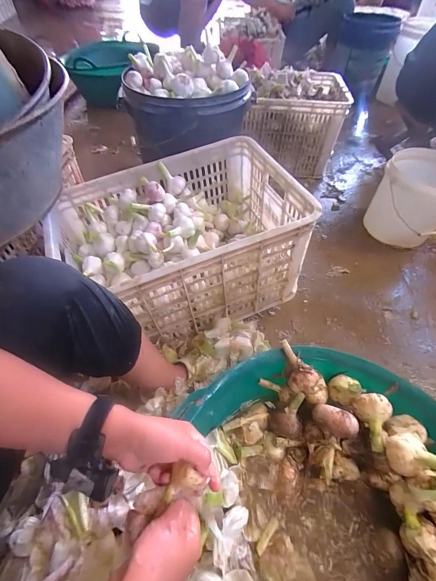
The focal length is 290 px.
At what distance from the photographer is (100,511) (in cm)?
34.3

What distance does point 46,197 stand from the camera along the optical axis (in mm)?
600

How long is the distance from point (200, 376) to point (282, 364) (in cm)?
17.4

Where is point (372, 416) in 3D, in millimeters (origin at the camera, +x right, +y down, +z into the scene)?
(268, 220, 501)

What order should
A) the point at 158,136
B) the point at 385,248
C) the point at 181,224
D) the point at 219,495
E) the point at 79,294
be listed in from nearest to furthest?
the point at 79,294, the point at 219,495, the point at 181,224, the point at 158,136, the point at 385,248

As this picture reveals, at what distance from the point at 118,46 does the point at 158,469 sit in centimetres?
185.5

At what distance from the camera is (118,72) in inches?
56.56

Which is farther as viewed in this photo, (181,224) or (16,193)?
(181,224)

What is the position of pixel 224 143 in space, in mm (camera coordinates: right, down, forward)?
(17, -377, 741)

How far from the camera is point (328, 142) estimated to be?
1.111 metres

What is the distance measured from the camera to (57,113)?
50.3 cm

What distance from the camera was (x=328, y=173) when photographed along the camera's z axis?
1.264m

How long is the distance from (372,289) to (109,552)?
2.882ft

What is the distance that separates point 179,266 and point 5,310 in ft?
0.866

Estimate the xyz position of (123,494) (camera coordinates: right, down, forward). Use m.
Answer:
(-0.124, 0.266, 0.366)

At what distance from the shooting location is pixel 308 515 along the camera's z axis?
19.45 inches

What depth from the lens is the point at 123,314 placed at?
46.1cm

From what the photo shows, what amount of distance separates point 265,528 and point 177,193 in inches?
28.47

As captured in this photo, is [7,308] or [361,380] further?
[361,380]

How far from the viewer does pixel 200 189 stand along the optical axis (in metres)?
0.820

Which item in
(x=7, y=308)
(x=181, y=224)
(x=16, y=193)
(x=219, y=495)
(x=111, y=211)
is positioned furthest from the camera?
(x=111, y=211)

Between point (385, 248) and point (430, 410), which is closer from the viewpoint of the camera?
point (430, 410)

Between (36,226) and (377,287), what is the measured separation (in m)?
0.990
